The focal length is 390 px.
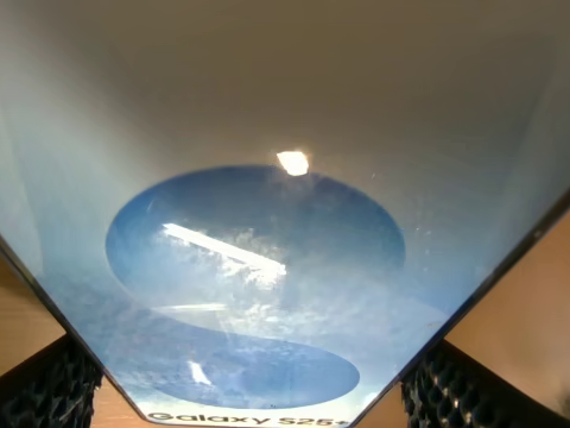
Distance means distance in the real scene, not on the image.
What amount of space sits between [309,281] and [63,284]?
0.043 metres

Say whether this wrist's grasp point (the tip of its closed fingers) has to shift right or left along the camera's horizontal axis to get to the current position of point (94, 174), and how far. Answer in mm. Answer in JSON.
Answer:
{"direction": "left", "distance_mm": 17}

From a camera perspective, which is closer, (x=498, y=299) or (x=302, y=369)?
(x=302, y=369)

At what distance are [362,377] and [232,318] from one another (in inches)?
1.46

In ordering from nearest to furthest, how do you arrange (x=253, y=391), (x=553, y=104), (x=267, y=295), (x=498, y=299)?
(x=553, y=104), (x=267, y=295), (x=253, y=391), (x=498, y=299)

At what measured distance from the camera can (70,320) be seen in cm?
7.1

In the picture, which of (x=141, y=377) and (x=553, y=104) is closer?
(x=553, y=104)

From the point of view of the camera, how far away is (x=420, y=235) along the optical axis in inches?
2.37

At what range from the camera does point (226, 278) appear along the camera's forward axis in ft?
0.213

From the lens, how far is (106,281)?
0.210 ft

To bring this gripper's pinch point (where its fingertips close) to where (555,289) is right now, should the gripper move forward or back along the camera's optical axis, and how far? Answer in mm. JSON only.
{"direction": "forward", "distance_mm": 35}

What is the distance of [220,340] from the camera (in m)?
0.077

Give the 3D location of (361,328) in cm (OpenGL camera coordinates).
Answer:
(1.5, -2.2, -7.6)

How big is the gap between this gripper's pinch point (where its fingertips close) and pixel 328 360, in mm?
21

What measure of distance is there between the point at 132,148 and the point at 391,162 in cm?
3.4

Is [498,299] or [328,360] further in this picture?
[498,299]

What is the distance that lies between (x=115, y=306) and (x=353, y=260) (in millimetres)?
43

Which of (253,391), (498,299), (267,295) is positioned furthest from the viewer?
(498,299)

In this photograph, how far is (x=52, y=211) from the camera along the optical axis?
54 millimetres

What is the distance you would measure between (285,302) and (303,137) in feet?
0.106

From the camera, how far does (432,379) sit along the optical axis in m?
0.082

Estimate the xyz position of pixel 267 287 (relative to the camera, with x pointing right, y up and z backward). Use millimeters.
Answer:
(-3, -13, -67)

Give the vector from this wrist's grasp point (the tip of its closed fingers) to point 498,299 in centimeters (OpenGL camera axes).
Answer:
(7.5, 0.7, -3.1)

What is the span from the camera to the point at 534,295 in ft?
0.425

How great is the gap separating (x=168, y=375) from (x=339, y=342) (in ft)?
0.130

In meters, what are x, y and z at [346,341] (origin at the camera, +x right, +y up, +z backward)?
(0.012, -0.026, -0.078)

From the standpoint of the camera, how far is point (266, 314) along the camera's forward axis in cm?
7.2
